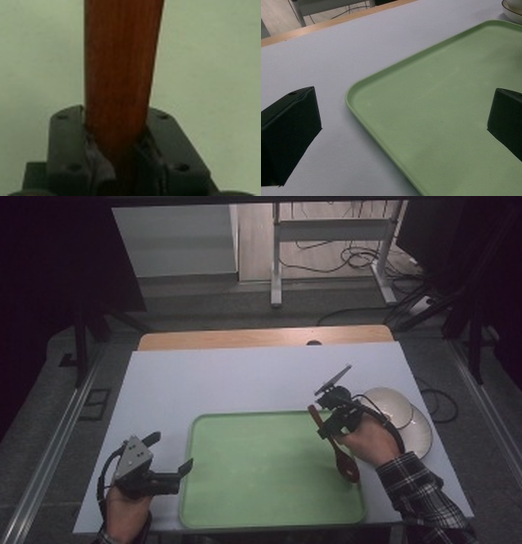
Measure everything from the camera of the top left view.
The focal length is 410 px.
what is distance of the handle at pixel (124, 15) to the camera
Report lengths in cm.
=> roughly 7.8 centimeters
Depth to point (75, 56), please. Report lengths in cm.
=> roughly 16.5 centimeters
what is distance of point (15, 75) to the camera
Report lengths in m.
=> roughly 0.165 meters
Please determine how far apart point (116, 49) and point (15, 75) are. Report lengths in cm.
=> roughly 9.5 centimeters
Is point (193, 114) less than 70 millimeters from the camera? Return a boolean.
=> false
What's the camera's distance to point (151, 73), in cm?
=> roughly 8.8 centimeters
